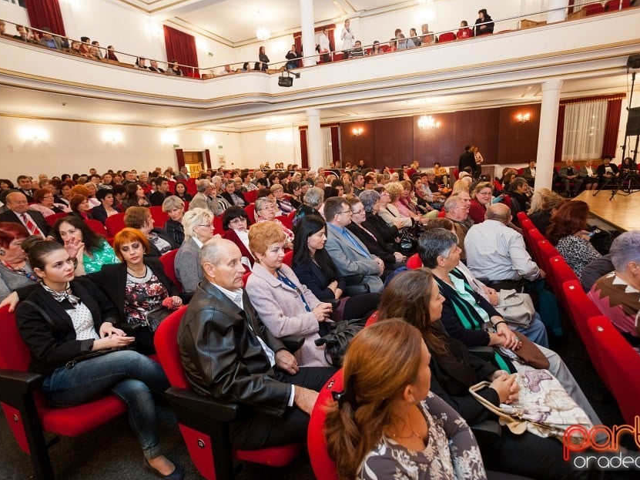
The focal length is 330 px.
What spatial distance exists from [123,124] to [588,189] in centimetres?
1530

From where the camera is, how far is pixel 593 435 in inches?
48.3

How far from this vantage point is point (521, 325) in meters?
2.21

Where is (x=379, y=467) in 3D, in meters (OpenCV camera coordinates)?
(0.15, 0.56, 0.83)

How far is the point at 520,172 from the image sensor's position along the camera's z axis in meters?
11.3

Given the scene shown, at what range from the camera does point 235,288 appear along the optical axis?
161cm

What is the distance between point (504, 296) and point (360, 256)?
3.76 ft

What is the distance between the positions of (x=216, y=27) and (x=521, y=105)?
12.5 metres

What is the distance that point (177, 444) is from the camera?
6.14ft

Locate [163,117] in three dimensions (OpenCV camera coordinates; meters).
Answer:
(-5.68, -4.44, 12.12)

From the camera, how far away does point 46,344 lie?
154cm

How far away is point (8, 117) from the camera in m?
9.31

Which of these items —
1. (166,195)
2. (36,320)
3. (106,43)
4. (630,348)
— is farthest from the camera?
(106,43)

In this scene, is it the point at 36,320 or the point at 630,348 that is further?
the point at 36,320

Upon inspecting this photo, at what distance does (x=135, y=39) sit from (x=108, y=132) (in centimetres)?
355

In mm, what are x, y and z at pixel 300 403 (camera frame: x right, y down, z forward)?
(-79, 671, 1373)

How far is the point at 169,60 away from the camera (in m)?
13.1

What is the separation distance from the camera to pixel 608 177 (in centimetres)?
881

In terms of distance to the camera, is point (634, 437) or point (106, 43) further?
point (106, 43)

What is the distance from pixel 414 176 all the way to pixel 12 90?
9.10 m

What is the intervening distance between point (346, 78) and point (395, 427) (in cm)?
979

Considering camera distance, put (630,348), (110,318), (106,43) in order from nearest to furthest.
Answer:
(630,348) < (110,318) < (106,43)

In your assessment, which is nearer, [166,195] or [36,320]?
[36,320]
